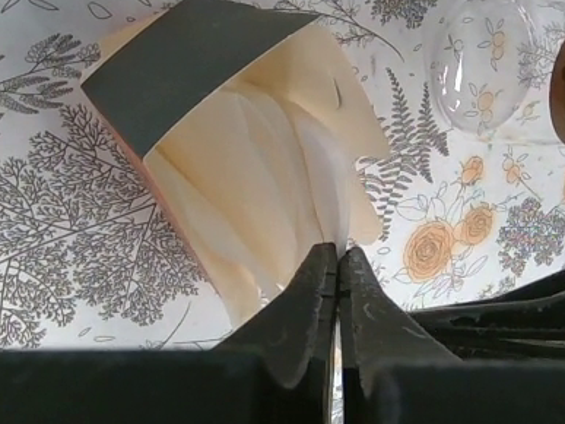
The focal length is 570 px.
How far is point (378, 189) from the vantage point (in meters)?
0.32

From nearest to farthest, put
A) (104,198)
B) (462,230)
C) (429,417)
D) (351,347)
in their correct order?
(429,417)
(351,347)
(104,198)
(462,230)

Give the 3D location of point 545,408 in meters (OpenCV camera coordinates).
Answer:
(0.015, 0.011, 0.031)

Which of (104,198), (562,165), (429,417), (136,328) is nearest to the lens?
(429,417)

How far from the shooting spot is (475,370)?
3.3 cm

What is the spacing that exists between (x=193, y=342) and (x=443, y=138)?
0.18 metres

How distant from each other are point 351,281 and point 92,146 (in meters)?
0.17

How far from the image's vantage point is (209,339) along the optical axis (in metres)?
0.30

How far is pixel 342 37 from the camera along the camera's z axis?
279 mm

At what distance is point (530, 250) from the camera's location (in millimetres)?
399

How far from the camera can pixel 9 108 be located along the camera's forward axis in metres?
0.23

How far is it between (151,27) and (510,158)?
0.793 feet

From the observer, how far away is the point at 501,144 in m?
0.35

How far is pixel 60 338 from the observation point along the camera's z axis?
26.6cm

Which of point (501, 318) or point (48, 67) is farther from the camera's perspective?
point (48, 67)

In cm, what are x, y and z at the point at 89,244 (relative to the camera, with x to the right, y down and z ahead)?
(-8.3, 1.4, 25.8)

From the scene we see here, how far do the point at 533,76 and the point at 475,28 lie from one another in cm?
6.3

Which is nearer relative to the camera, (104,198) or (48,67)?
(48,67)

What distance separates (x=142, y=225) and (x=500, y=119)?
0.22 m

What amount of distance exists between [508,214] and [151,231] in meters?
0.24

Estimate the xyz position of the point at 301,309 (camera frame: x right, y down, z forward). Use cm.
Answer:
(0.4, 1.7, 10.0)

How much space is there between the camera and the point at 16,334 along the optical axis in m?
0.26

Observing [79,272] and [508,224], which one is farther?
[508,224]
